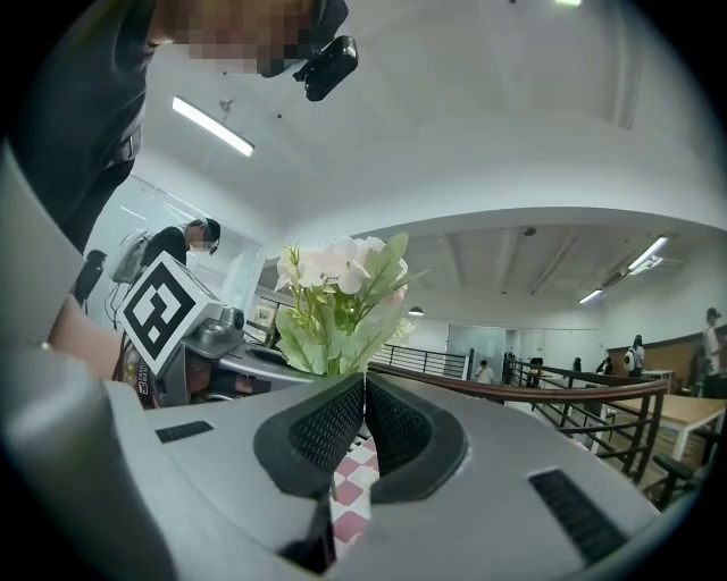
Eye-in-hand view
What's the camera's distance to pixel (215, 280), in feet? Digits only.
8.6

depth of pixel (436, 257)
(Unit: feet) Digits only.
13.2

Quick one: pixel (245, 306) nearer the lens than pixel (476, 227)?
no

